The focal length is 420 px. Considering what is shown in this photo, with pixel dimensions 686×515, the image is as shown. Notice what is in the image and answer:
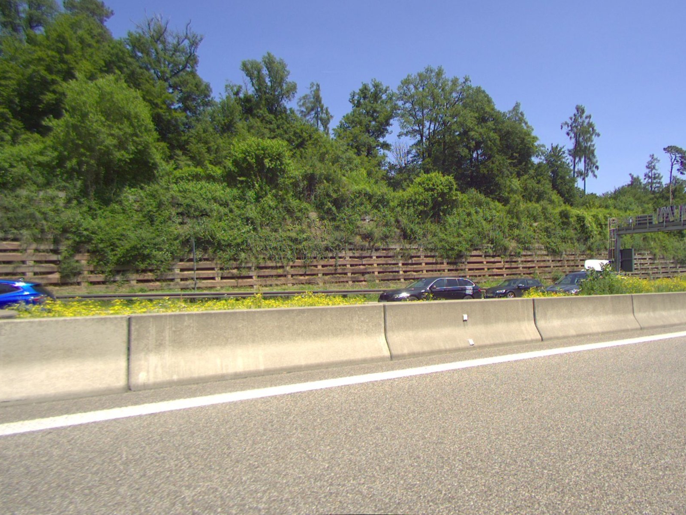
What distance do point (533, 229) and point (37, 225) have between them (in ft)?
136

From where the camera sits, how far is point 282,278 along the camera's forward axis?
29811 mm

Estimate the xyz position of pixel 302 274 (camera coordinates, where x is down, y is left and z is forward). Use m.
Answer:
(1.21, 2.90, 30.58)

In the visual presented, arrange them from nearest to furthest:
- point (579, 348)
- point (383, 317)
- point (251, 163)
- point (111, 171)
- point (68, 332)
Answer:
point (68, 332)
point (383, 317)
point (579, 348)
point (111, 171)
point (251, 163)

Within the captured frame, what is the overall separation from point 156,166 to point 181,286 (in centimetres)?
750

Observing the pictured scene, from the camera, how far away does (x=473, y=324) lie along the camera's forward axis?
7436 millimetres

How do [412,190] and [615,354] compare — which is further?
[412,190]

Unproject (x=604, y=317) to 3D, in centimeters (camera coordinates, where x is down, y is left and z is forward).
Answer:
(130, -595, 921)

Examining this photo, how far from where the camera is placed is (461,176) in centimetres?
7356

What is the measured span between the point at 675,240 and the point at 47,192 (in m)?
70.3

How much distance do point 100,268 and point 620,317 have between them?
25872 millimetres

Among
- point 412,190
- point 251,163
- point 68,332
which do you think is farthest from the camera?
point 412,190

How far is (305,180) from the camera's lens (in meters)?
31.9

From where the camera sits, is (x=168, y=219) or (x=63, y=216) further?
(x=168, y=219)

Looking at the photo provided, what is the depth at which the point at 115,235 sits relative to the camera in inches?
1002

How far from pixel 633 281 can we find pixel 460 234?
2618cm

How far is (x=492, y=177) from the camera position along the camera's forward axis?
70724mm

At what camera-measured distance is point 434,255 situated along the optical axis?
36241mm

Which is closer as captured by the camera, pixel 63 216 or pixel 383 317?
pixel 383 317

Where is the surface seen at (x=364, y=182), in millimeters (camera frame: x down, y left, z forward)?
(-6093, -1868, 35547)

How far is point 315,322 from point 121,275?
75.7 feet

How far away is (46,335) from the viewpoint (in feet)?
15.5

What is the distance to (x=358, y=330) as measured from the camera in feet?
21.0
